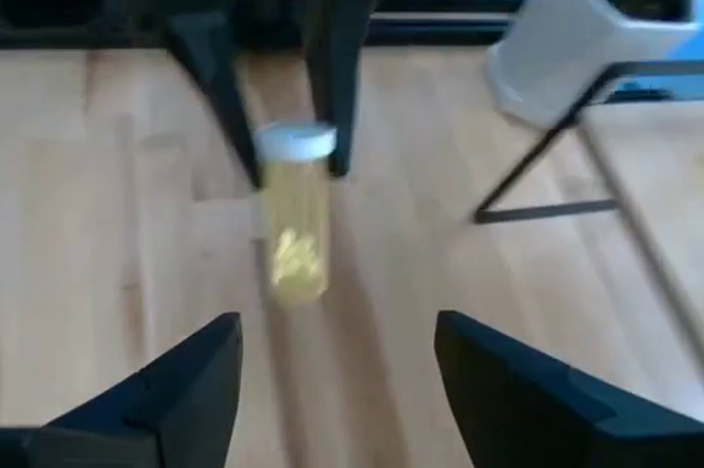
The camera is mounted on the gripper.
What about the yellow medicine bottle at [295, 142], within 0.04 m of the jaw tips? Return a boolean. False
